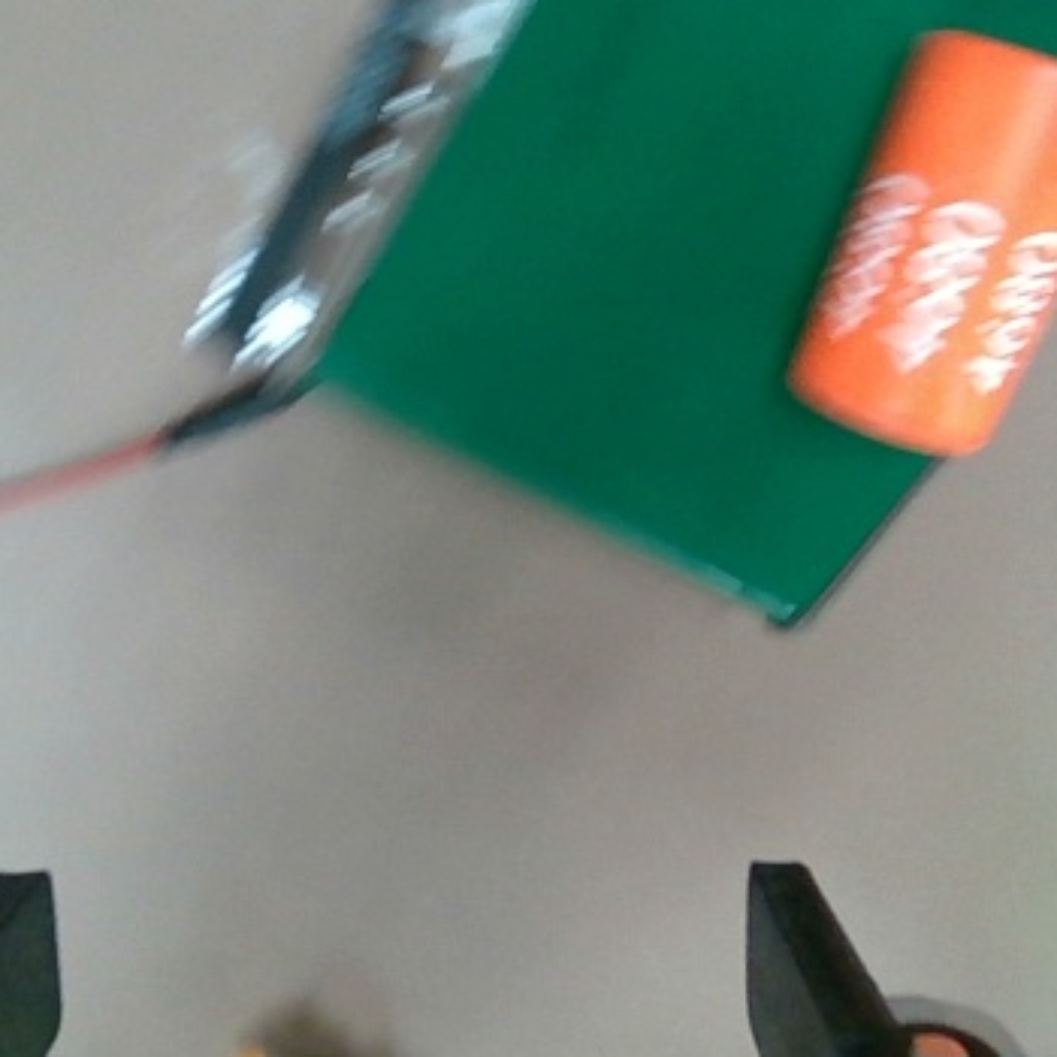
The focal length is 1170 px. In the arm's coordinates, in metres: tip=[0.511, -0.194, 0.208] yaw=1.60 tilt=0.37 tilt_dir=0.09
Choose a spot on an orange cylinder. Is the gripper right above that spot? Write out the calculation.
Orange cylinder: at (1007, 143)
Spot straight below the gripper: (425, 440)
Offset right in the picture ≈ 0.123 m
Offset up in the picture ≈ 0.076 m
Picture right, in the arm's axes = (cos(yaw), sin(yaw)) = (cos(1.60), sin(1.60)) = (-0.029, 1.000)
Picture up, in the arm's axes = (-sin(yaw), cos(yaw)) = (-1.000, -0.029)
Move = offset right × picture right + offset up × picture up = 0.123 × (-0.029, 1.000) + 0.076 × (-1.000, -0.029) = (-0.080, 0.121) m
Target = tip + move = (0.511, -0.194) + (-0.080, 0.121) = (0.431, -0.073) m
Distance to move = √((-0.080)² + 0.121²) = 0.145 m
Lined up (within 0.02 m)? 0.145 ≥ 0.02, so no
